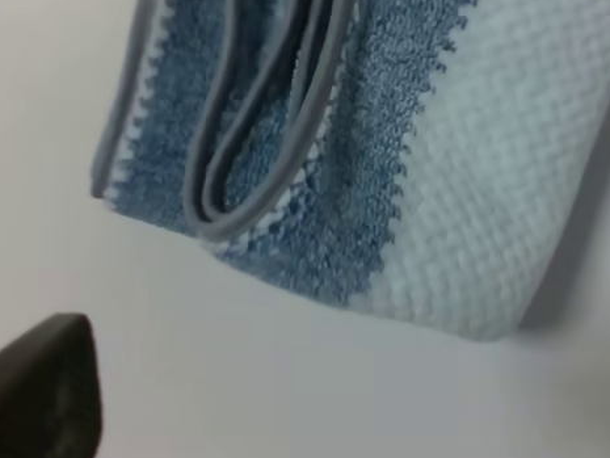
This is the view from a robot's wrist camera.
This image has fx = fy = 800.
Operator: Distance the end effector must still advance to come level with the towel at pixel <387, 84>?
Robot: ~17 cm
